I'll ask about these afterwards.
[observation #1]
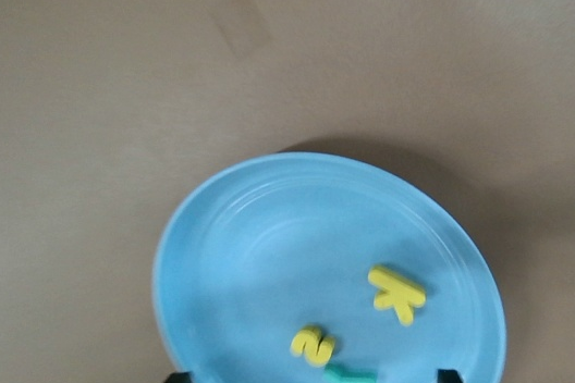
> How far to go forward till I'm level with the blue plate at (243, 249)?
About 8.4 cm.
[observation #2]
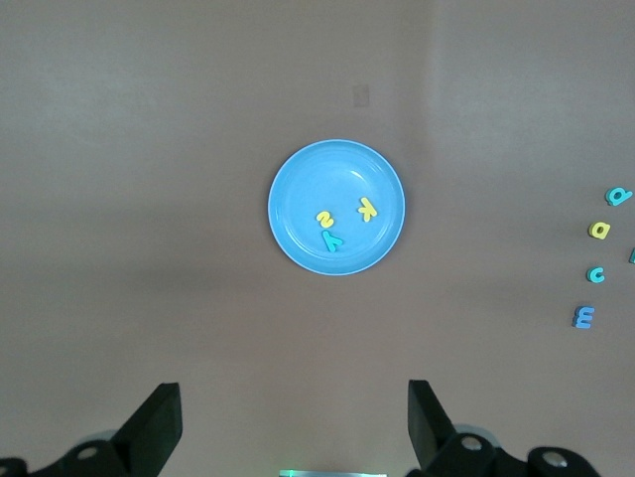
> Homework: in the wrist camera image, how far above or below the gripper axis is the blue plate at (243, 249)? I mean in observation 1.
Up: 3.8 cm.
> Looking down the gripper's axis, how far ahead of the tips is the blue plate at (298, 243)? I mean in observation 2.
About 42.3 cm.
